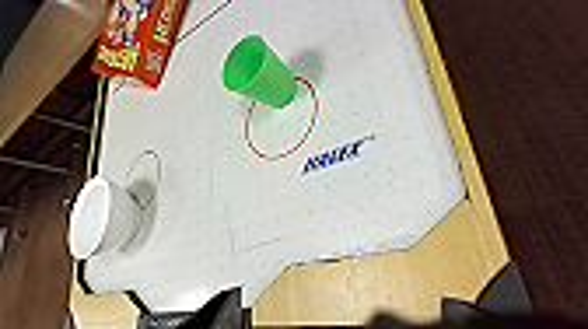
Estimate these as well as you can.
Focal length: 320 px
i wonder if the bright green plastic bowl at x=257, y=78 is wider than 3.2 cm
Yes.
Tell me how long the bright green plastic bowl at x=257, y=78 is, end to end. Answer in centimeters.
9.7 cm.
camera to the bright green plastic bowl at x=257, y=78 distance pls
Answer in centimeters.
36.8 cm.
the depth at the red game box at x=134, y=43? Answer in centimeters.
65.8 cm.
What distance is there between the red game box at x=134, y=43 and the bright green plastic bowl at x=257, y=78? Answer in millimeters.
437 mm.
